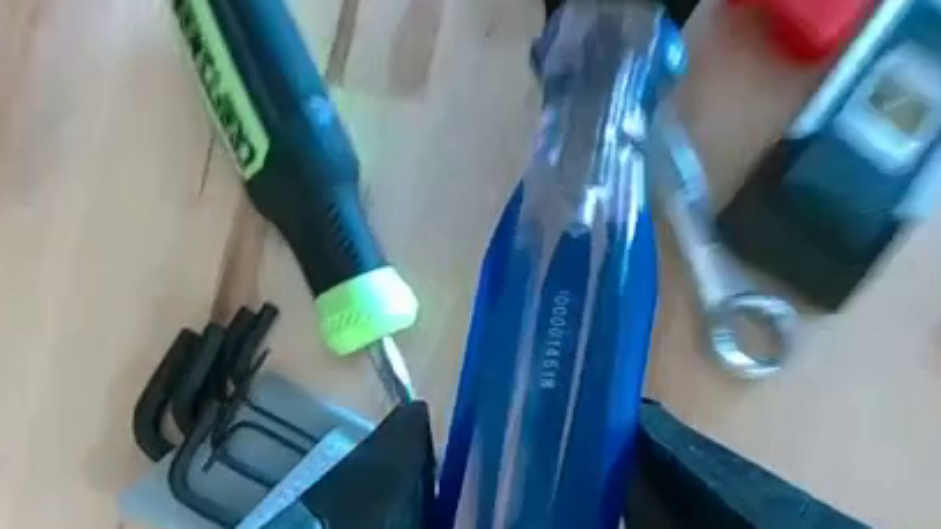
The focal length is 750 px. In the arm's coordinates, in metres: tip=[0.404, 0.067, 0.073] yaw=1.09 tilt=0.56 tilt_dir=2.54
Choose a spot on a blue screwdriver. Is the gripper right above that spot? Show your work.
Blue screwdriver: pixel (546, 419)
Spot straight below the gripper: (534, 433)
Gap right in the image: about -0.002 m
Gap up in the image: about 0.001 m
Image right, in the arm's axes = (cos(yaw), sin(yaw)) = (cos(1.09), sin(1.09)) = (0.462, 0.887)
Image up, in the arm's axes = (-sin(yaw), cos(yaw)) = (-0.887, 0.462)
Move = gap right * image right + gap up * image up = -0.002 * (0.462, 0.887) + 0.001 * (-0.887, 0.462) = (-0.002, -0.001) m
Goal = tip + move = (0.404, 0.067) + (-0.002, -0.001) = (0.402, 0.066) m
Distance to move = sqrt((-0.002)^2 + (-0.001)^2) = 0.002 m
Lined up (within 0.02 m)? 0.002 < 0.02, so yes
